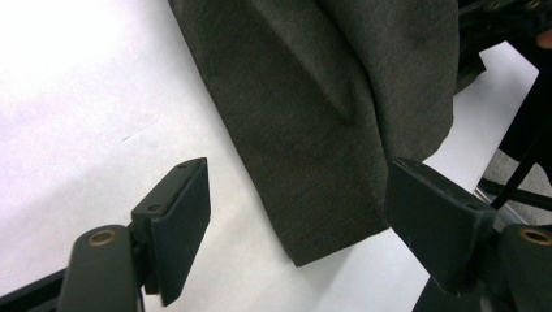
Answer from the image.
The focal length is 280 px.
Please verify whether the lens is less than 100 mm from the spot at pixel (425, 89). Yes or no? No.
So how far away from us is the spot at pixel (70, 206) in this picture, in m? 0.151 m.
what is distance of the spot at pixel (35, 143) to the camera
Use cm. 15.6 cm.
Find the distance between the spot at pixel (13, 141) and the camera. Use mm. 153 mm.
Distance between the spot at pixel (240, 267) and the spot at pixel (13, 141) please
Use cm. 14.4 cm.
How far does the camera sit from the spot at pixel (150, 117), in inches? 7.2 in.
